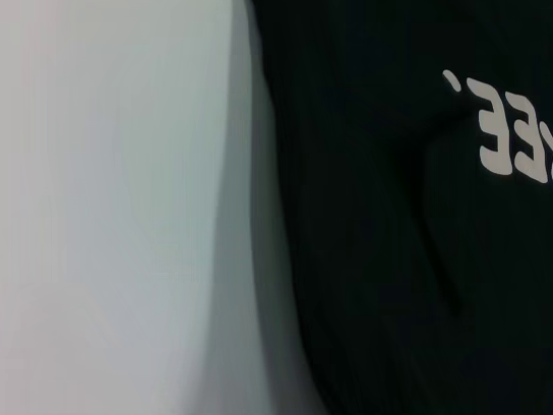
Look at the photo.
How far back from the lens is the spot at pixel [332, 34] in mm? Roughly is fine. 258 mm
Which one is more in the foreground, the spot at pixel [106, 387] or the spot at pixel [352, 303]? The spot at pixel [106, 387]
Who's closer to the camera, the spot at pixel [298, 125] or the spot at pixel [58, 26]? The spot at pixel [58, 26]
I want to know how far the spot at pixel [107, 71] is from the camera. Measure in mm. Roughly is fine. 187 mm
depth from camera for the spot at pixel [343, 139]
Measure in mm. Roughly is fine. 242 mm
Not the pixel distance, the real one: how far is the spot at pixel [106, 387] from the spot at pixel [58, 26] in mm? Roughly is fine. 102 mm
